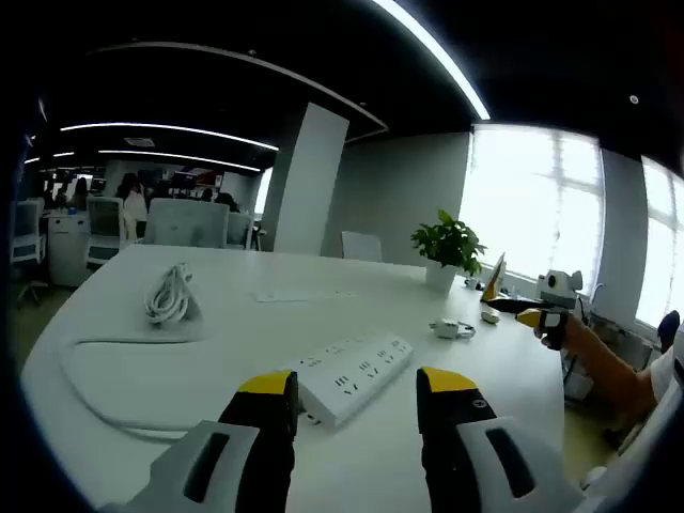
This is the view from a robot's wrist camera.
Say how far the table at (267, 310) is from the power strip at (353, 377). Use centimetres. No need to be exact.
25 centimetres
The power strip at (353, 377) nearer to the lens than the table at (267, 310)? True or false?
true
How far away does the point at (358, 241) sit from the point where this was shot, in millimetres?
1698 millimetres
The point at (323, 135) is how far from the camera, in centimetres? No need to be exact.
273 centimetres
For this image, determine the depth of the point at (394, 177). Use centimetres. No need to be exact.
300 centimetres
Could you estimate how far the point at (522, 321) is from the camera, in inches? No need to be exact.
10 inches
